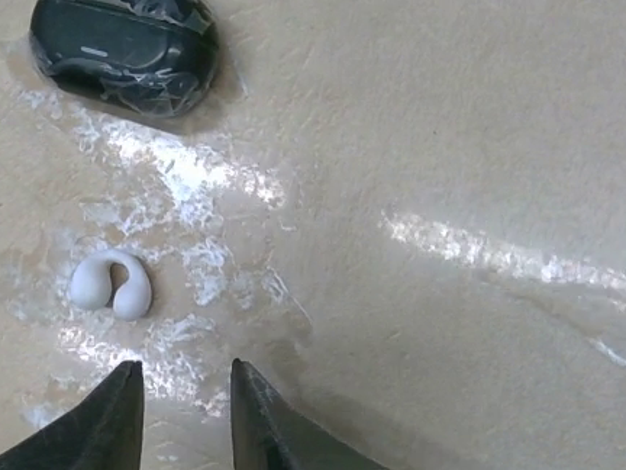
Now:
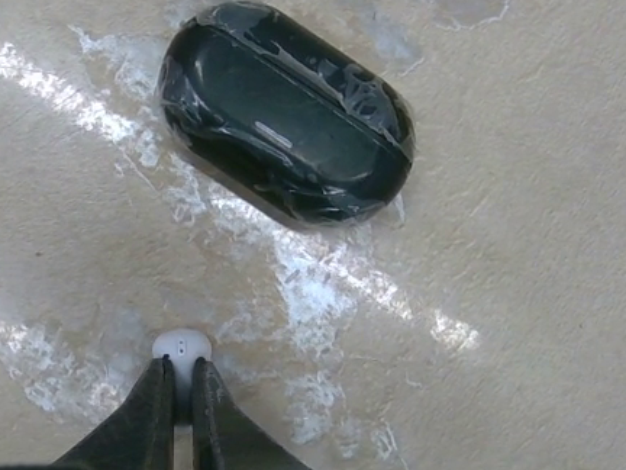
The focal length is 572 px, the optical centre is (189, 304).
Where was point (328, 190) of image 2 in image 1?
[139, 77]
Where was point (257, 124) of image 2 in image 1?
[82, 48]
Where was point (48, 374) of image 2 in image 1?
[19, 291]
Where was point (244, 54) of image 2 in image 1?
[64, 5]
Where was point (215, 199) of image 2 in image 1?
[104, 126]
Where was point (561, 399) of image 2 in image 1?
[435, 207]
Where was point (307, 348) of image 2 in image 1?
[193, 221]
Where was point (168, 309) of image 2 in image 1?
[87, 219]
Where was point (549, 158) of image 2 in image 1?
out of view
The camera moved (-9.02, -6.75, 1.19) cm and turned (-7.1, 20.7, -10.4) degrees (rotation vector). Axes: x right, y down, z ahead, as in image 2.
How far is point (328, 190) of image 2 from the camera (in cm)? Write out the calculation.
Same point in image 1: (139, 77)
Lens distortion: small
Without the rotation = (139, 77) rotated by (7.1, -20.7, 10.4) degrees = (-38, -63)
Shift in x = -38 - 328 = -366 px
Pixels from centre = -38 - 189 = -227 px
Depth = (focal length * move right - pixels from centre * move ahead) / shift = (572 * (-9.02) - (-227) * 1.19) / (-366) = (-5159.44 - (-270.13)) / (-366) = -4889.31 / (-366) = 13.4 cm
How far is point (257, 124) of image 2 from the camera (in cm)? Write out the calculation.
Same point in image 1: (82, 48)
Lens distortion: small
Without the rotation = (82, 48) rotated by (7.1, -20.7, 10.4) degrees = (-106, -127)
Shift in x = -106 - 257 = -363 px
Pixels from centre = -106 - 189 = -295 px
Depth = (focal length * move right - pixels from centre * move ahead) / shift = (572 * (-9.02) - (-295) * 1.19) / (-363) = (-5159.44 - (-351.05)) / (-363) = -4808.39 / (-363) = 13.2 cm
